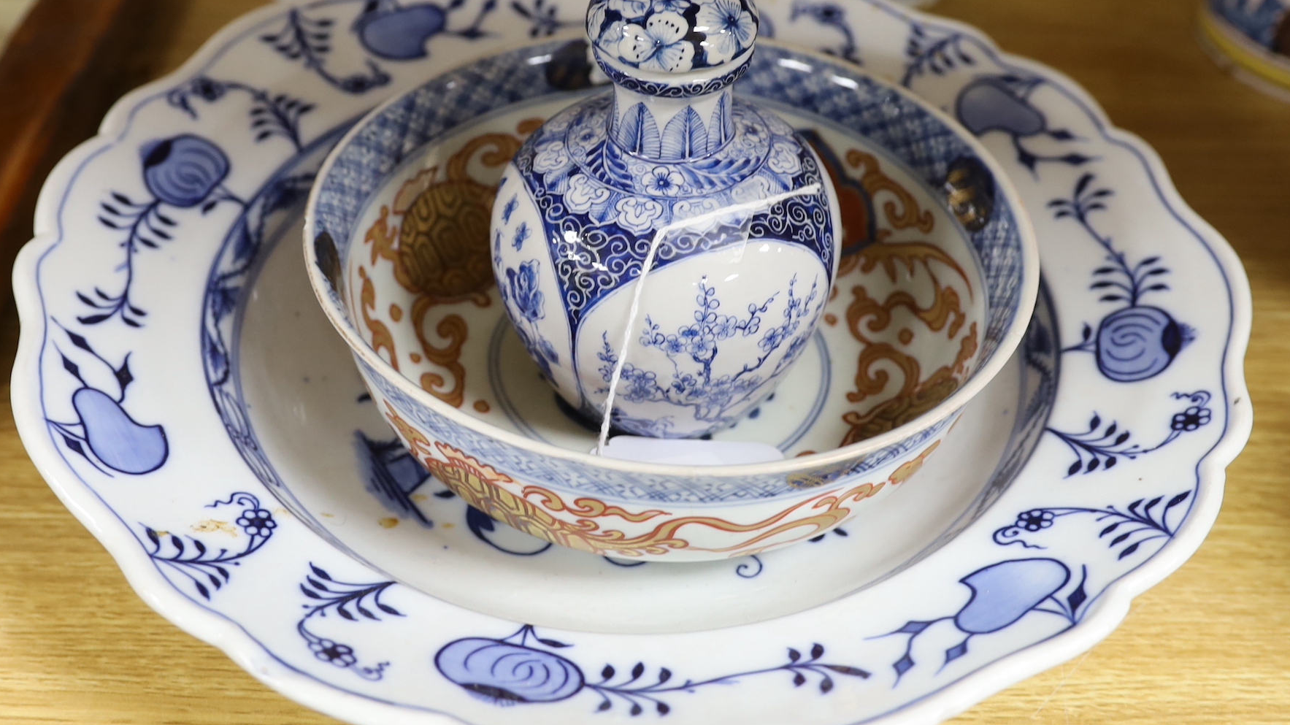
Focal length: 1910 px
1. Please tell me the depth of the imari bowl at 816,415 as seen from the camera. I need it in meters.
0.574
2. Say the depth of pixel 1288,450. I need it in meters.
0.589
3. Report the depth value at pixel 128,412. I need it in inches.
20.2
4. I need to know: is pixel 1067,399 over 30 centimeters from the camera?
Yep
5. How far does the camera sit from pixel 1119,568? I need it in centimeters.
47.6
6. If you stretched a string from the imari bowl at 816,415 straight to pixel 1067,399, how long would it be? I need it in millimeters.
76
